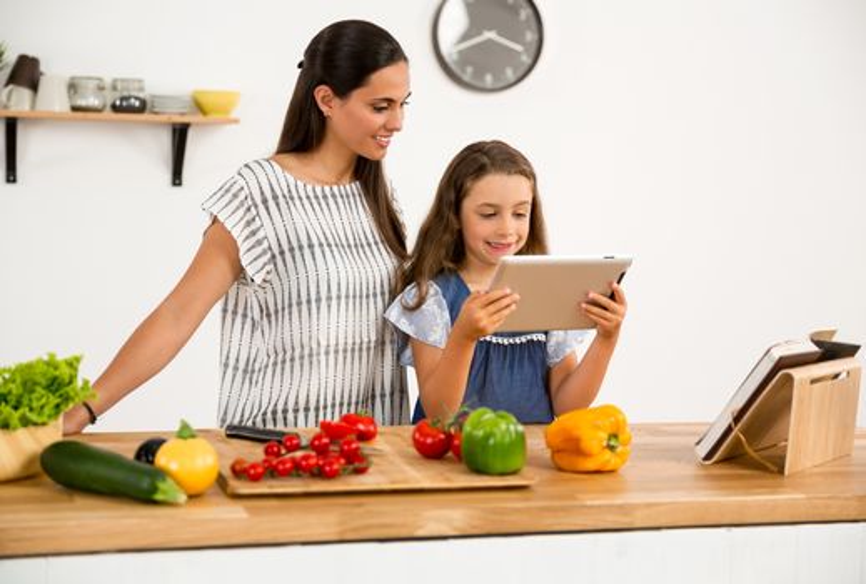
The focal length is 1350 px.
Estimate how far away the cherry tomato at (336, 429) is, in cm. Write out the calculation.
Endpoints: (319, 430), (353, 430)
True size ≈ 5.7 cm
Apparent size = 353 − 319 = 34 px
Distance from the camera = focal length × true size / apparent size = 1350 × 5.7 / 34 = 226.3 cm
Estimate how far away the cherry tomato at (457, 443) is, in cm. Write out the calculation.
Endpoints: (457, 430), (458, 461)
True size ≈ 5.0 cm
Apparent size = √((458 − 457)² + (461 − 430)²) = 31 px
Distance from the camera = focal length × true size / apparent size = 1350 × 5.0 / 31 = 217.7 cm
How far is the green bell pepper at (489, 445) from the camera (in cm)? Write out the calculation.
Endpoints: (492, 409), (492, 475)
True size ≈ 10.5 cm
Apparent size = 475 − 409 = 66 px
Distance from the camera = focal length × true size / apparent size = 1350 × 10.5 / 66 = 214.8 cm
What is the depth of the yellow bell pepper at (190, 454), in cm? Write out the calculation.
Endpoints: (162, 443), (212, 486)
True size ≈ 9.7 cm
Apparent size = √((212 − 162)² + (486 − 443)²) = 66 px
Distance from the camera = focal length × true size / apparent size = 1350 × 9.7 / 66 = 198.4 cm
